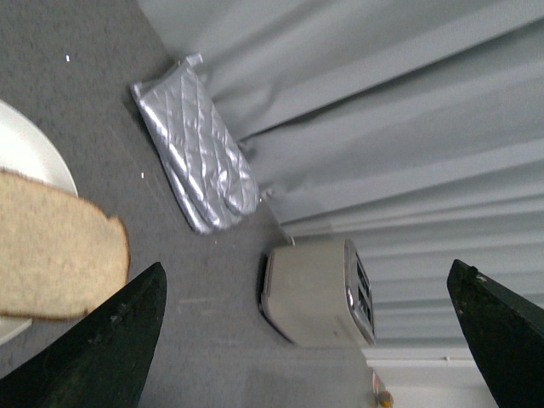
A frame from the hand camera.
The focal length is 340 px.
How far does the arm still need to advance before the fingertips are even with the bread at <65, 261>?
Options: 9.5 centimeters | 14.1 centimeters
14.1 centimeters

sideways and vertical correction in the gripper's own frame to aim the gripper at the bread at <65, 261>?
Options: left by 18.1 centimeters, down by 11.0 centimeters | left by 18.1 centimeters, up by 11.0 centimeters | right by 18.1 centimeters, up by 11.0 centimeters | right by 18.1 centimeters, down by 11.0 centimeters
left by 18.1 centimeters, down by 11.0 centimeters

